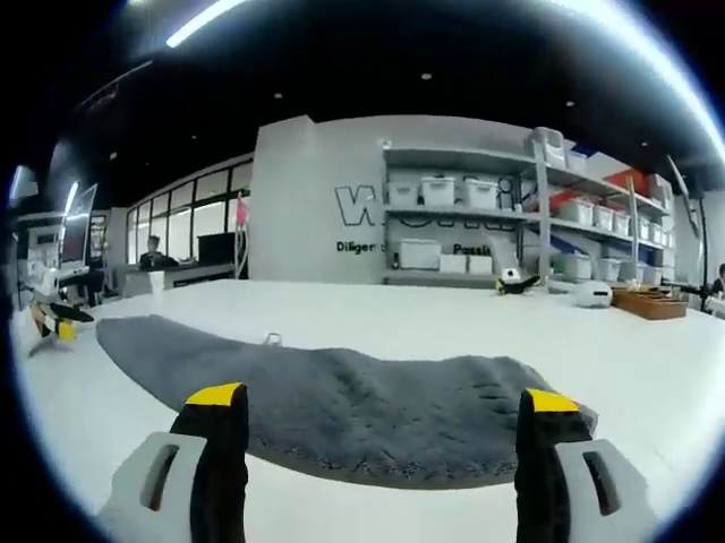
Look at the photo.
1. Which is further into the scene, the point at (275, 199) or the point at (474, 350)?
The point at (275, 199)
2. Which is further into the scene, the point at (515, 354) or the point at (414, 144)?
The point at (414, 144)
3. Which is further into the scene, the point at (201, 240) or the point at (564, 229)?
The point at (201, 240)
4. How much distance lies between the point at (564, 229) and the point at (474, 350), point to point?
299 cm
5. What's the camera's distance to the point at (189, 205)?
340 cm
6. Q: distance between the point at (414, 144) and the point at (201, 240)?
369 cm
